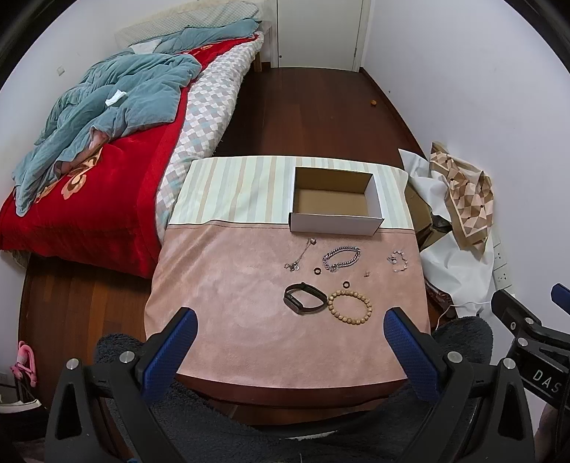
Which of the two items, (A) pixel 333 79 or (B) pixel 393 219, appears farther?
(A) pixel 333 79

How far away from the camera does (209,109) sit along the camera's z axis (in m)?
0.68

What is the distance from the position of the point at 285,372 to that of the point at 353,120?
1.53 m

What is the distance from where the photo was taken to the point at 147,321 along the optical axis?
360mm

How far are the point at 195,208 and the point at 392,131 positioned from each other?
1.45m

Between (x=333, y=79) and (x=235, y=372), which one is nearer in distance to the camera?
(x=235, y=372)

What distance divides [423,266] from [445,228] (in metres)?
0.18

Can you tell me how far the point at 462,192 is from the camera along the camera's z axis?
2.323ft

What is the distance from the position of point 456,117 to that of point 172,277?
4.208ft

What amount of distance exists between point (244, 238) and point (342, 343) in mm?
274

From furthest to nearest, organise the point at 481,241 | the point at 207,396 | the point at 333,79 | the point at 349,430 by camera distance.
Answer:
the point at 333,79 > the point at 481,241 > the point at 207,396 > the point at 349,430

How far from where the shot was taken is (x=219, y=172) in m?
0.54

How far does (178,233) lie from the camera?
0.46m

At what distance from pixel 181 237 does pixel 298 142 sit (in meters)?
1.00

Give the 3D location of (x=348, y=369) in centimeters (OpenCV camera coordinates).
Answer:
(10.9, 23.7, 32.6)

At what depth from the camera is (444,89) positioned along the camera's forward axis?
0.78 m

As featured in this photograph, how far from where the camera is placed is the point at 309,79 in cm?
172.6

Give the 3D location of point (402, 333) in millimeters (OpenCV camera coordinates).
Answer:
(53, 45, 84)

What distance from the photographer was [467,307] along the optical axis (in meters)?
0.59

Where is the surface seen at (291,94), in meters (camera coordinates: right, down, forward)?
(0.043, -1.076, 1.551)

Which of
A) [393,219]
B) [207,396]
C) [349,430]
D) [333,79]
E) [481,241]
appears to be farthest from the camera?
[333,79]

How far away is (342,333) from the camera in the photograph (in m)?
0.36

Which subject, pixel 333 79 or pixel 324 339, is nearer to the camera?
pixel 324 339
